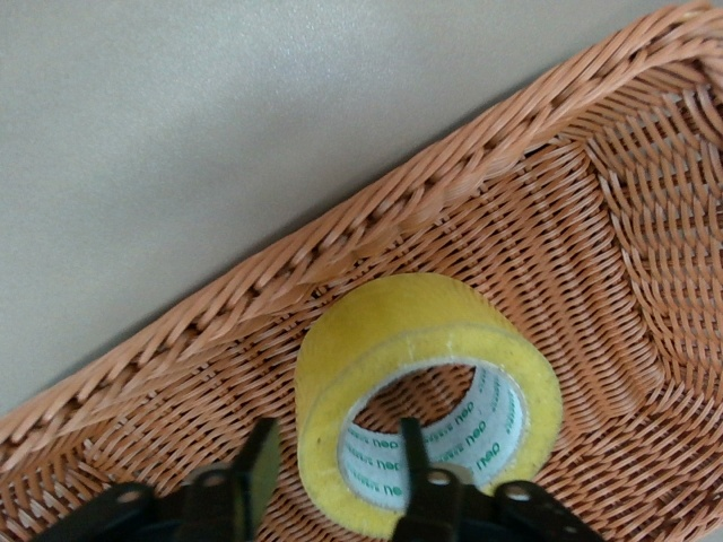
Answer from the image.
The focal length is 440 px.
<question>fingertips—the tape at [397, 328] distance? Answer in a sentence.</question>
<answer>Right now, the tape at [397, 328] is 2.0 inches from the gripper tips.</answer>
